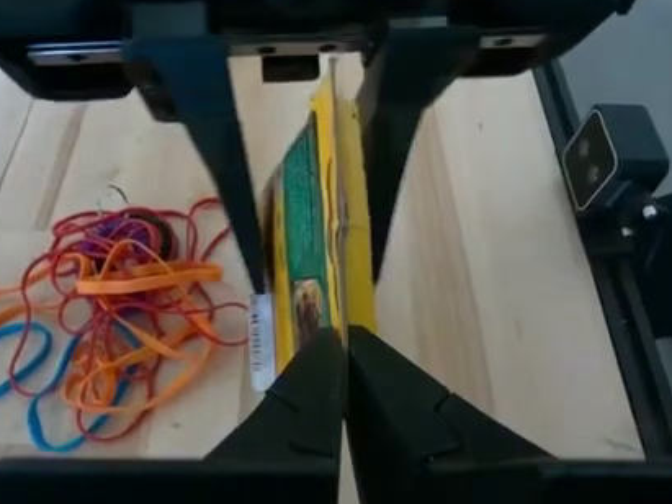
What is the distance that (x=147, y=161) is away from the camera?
1.131 ft

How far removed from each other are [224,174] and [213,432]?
150 mm

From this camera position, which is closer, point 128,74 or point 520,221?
point 128,74

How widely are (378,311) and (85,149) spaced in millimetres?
229

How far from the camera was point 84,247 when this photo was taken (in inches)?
11.06

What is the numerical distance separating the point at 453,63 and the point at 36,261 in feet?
0.857

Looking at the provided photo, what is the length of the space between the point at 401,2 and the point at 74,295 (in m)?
0.225

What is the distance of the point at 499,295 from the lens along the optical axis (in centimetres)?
28.9

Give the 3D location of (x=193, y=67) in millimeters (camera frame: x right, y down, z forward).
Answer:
(-39, -50, 143)

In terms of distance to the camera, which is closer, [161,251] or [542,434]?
[542,434]

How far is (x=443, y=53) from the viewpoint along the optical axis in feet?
0.497

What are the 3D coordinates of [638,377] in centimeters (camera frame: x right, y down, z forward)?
(14.4, 6.0, 26.4)

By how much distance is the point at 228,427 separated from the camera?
25.4 centimetres

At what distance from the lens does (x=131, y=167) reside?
34.2cm

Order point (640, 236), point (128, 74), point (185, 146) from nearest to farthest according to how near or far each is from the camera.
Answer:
point (128, 74)
point (640, 236)
point (185, 146)

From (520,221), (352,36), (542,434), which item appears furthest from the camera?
(520,221)

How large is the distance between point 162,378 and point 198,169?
14.0cm

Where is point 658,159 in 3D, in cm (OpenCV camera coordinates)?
(15.2, -4.4, 26.3)

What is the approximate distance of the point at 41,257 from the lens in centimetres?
30.0

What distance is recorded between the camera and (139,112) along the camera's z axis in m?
0.368

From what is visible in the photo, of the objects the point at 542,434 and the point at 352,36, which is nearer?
the point at 352,36

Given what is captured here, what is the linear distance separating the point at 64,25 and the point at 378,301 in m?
0.200

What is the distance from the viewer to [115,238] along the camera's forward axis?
284 mm
